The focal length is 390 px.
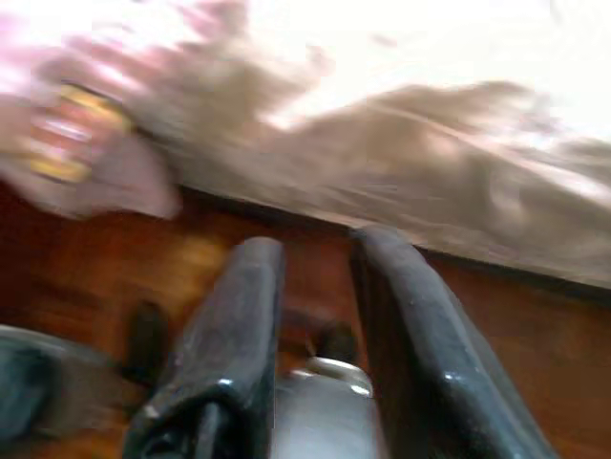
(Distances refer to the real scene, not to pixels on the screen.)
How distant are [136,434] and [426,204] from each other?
345 millimetres

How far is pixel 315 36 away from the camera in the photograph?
285 millimetres

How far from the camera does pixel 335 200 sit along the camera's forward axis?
0.403 metres

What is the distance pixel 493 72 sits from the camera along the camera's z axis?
27.4 cm

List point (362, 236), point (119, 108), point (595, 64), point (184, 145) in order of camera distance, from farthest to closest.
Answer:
point (184, 145) > point (119, 108) > point (595, 64) > point (362, 236)

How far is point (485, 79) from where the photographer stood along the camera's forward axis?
0.275 meters

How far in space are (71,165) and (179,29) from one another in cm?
14.7

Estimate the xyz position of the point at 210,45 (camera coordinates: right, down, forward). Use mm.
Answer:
(-69, -139, 293)

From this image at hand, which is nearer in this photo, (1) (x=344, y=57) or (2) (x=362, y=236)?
(2) (x=362, y=236)

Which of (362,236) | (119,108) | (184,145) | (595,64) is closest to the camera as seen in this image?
(362,236)

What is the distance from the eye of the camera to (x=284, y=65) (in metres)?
0.293

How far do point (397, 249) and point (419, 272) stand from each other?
0.037 ft

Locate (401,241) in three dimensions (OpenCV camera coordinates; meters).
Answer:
(0.023, 0.003, 0.087)

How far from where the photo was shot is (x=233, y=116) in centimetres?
31.8

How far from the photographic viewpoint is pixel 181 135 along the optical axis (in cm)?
34.7

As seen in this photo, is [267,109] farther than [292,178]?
No

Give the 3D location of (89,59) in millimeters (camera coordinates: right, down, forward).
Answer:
(-156, -124, 284)

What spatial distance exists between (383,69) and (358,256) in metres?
0.227

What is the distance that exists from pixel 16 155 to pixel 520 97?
37.9cm

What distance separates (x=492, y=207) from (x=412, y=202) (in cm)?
7.0

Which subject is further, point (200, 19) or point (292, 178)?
point (292, 178)

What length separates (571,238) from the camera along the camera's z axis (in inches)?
13.96

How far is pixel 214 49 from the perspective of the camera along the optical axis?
29.4 cm
